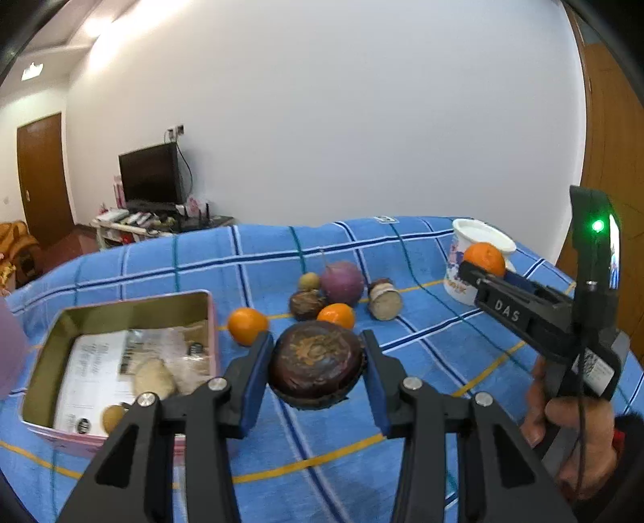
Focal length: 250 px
Of the mangosteen and the blue checked cloth, the one nearer the lens is the mangosteen.
To fit around the mangosteen, the fingers should spread 3.8 cm.
